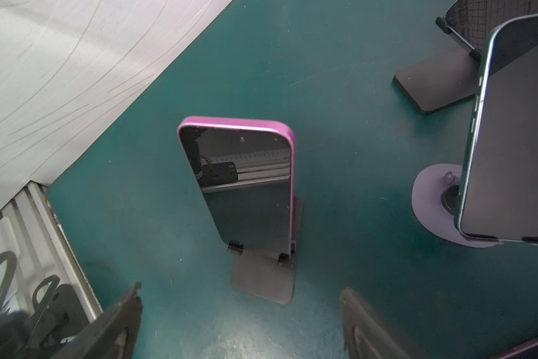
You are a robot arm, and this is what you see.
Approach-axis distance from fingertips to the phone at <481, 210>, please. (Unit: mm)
77mm

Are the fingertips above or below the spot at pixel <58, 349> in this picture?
Above

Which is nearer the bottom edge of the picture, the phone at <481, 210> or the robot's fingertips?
The robot's fingertips

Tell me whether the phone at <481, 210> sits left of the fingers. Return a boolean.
False

